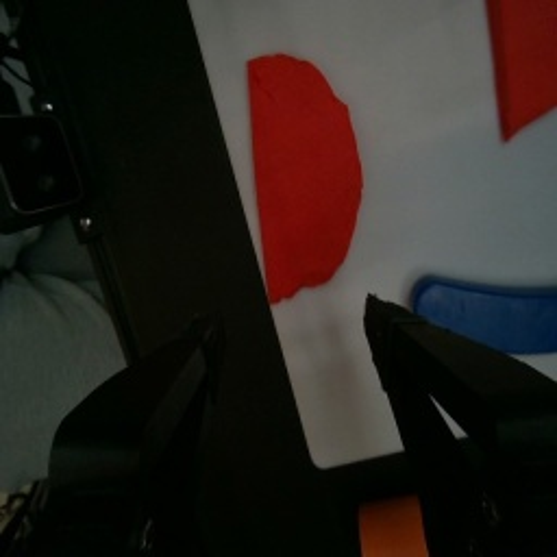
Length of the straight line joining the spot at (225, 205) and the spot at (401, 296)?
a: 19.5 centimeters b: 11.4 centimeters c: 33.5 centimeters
b

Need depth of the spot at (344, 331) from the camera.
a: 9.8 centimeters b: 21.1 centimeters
b

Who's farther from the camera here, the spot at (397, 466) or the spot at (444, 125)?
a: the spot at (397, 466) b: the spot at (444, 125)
a

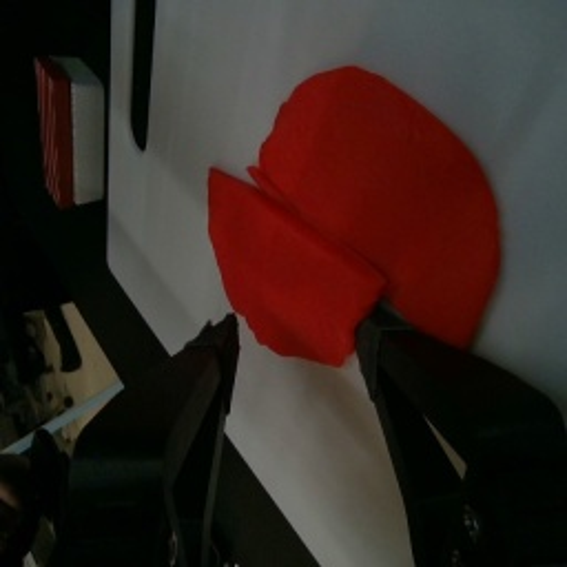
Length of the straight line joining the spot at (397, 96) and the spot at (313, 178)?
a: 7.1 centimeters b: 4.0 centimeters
b

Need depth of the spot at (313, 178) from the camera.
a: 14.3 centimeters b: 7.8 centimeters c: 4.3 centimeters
a

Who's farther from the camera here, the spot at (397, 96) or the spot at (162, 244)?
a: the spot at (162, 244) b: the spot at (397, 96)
a

